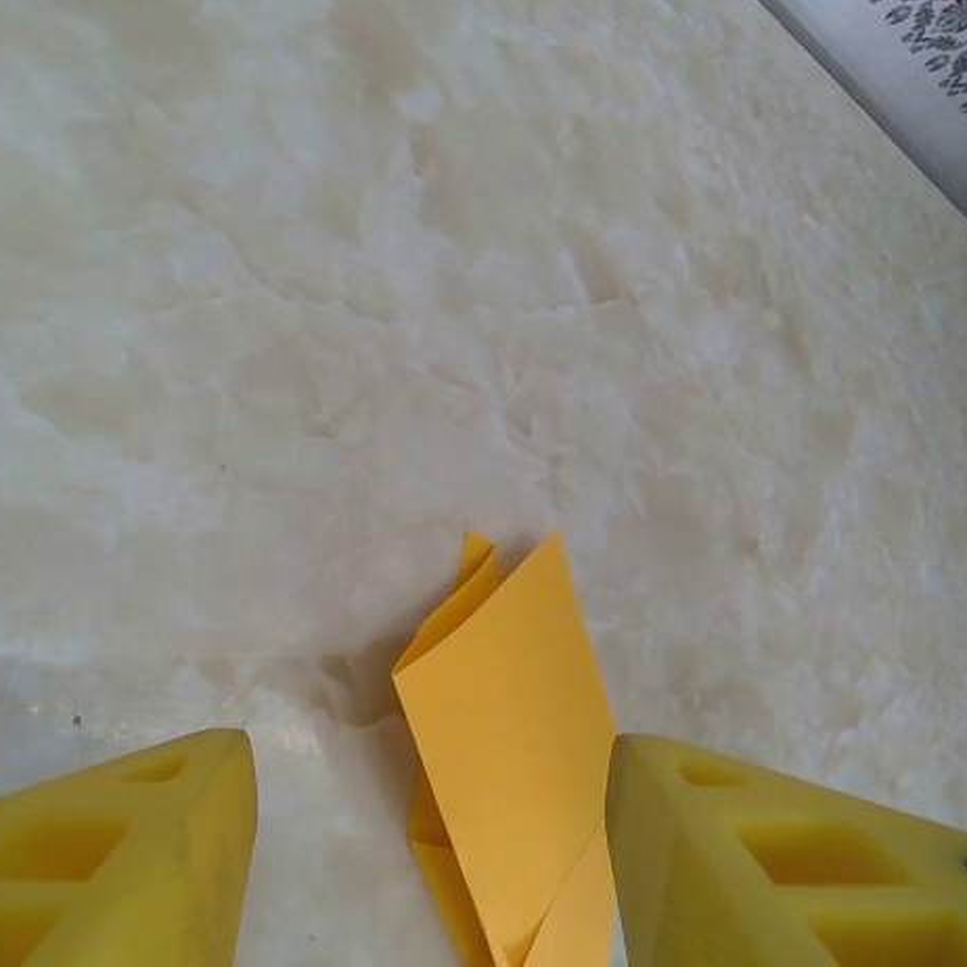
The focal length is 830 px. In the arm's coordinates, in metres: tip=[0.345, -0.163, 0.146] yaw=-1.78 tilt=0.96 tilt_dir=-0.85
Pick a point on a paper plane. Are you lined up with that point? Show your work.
Paper plane: pixel (507, 741)
Where the gripper would land, going straight down: (66, 728)
Gap right in the image ~ 0.128 m
Gap up in the image ~ -0.007 m
Image right, in the arm's axes = (cos(yaw), sin(yaw)) = (cos(-1.78), sin(-1.78)) = (-0.208, -0.978)
Image up, in the arm's axes = (-sin(yaw), cos(yaw)) = (0.978, -0.208)
Move = gap right * image right + gap up * image up = 0.128 * (-0.208, -0.978) + (-0.007) * (0.978, -0.208) = (-0.033, -0.124) m
New position = tip + move = (0.345, -0.163) + (-0.033, -0.124) = (0.312, -0.287) m
Length of the move = sqrt((-0.033)**2 + (-0.124)**2) = 0.128 m
Lined up (within 0.02 m)? 0.128 >= 0.02, so no
